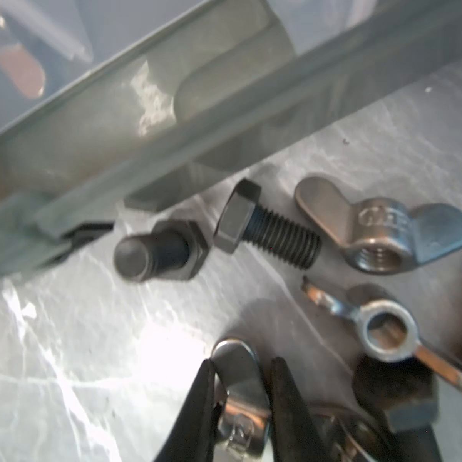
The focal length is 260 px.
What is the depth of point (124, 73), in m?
0.11
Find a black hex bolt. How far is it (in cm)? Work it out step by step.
Pixel: (248, 222)
Edge pixels: (224, 209), (317, 255)
Apparent size = sqrt((317 - 224)**2 + (255 - 209)**2) = 104 px
Physical size ~ 3.3 cm
Distance from the camera = focal length * physical size / apparent size = 260 * 3.3 / 104 = 8.2 cm
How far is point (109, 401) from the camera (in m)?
0.11
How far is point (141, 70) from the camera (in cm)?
10.7
